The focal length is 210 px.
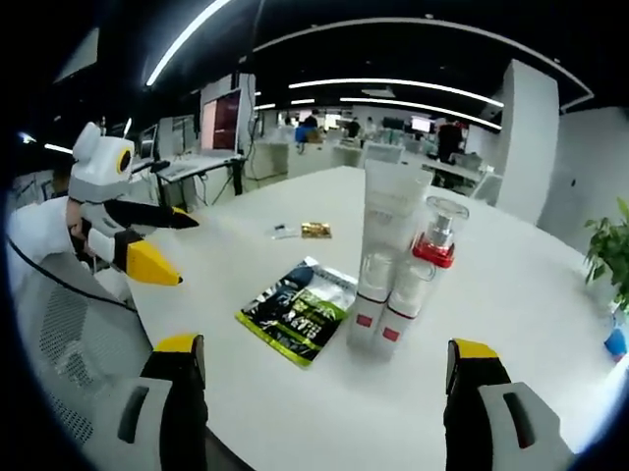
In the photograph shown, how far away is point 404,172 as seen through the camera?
15.2cm

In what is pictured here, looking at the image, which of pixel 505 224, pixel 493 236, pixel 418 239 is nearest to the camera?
pixel 418 239

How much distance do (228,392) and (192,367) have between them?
13.3cm

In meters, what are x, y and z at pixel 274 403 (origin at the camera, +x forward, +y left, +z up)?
(0.151, 0.050, -0.151)

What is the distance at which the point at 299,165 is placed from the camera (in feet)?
9.751

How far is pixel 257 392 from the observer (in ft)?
0.522

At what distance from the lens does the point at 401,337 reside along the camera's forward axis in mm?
169

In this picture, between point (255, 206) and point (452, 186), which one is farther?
point (452, 186)

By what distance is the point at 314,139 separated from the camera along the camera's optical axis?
9.247 ft

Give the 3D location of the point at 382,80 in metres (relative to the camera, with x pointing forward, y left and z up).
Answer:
(3.419, -1.226, 3.618)

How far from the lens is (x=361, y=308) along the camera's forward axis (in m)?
0.182

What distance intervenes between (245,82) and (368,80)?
273.9cm

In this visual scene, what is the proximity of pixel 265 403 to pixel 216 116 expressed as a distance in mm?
870

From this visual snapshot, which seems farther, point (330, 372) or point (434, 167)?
point (434, 167)

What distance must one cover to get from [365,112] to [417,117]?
1288 mm

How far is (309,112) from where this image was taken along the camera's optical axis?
4477 mm

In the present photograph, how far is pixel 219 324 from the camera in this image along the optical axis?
0.226 meters

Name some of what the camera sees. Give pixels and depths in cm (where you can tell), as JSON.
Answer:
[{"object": "pump bottle", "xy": [434, 234], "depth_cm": 15.5}, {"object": "white desk", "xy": [511, 293]}, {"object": "tall tube", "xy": [388, 218], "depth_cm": 17.3}, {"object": "green packet", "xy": [296, 312], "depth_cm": 25.5}]
